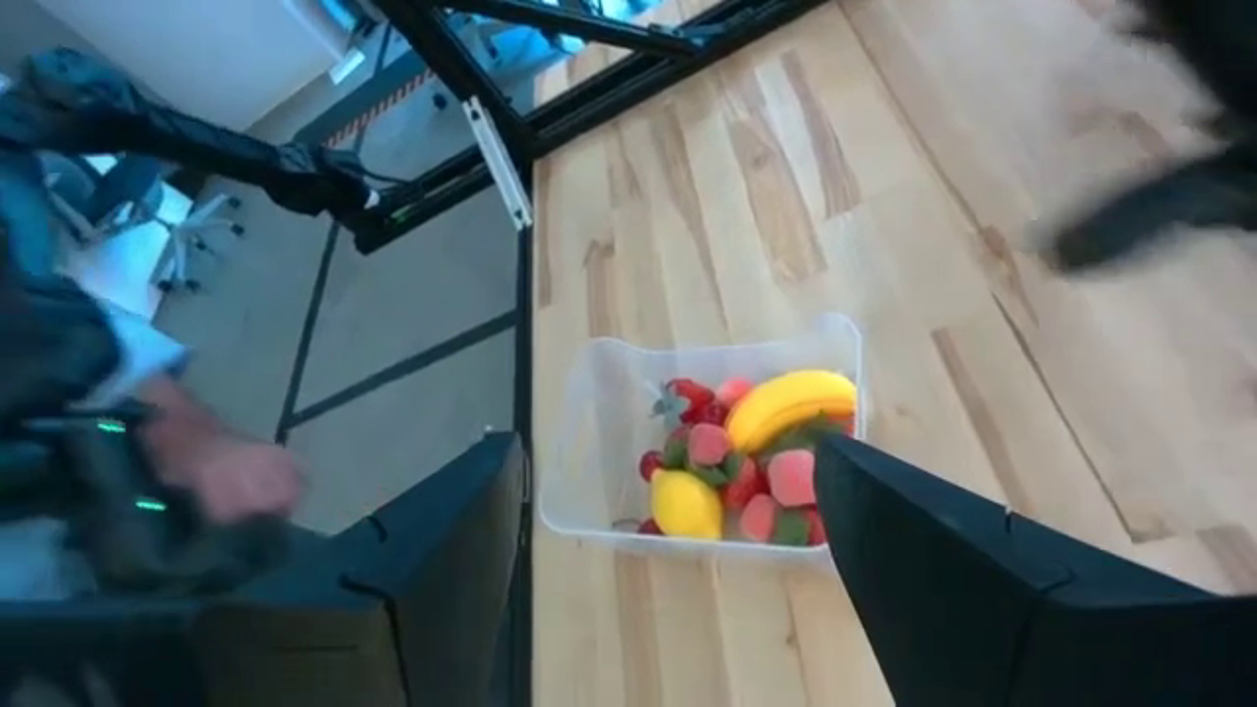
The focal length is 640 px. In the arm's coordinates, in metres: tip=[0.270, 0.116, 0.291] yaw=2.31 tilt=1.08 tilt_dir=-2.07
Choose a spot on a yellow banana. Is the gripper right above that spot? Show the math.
Yellow banana: at (790, 409)
Where the gripper would land: (959, 690)
Error right in the image ≈ -0.051 m
Error up in the image ≈ 0.159 m
Image right, in the arm's axes = (cos(yaw), sin(yaw)) = (cos(2.31), sin(2.31)) = (-0.674, 0.739)
Image up, in the arm's axes = (-sin(yaw), cos(yaw)) = (-0.739, -0.674)
Move = error right × image right + error up × image up = -0.051 × (-0.674, 0.739) + 0.159 × (-0.739, -0.674) = (-0.083, -0.145) m
New position = tip + move = (0.270, 0.116) + (-0.083, -0.145) = (0.187, -0.029) m
Length of the move = √((-0.083)² + (-0.145)²) = 0.167 m
Lined up (within 0.02 m)? 0.167 ≥ 0.02, so no
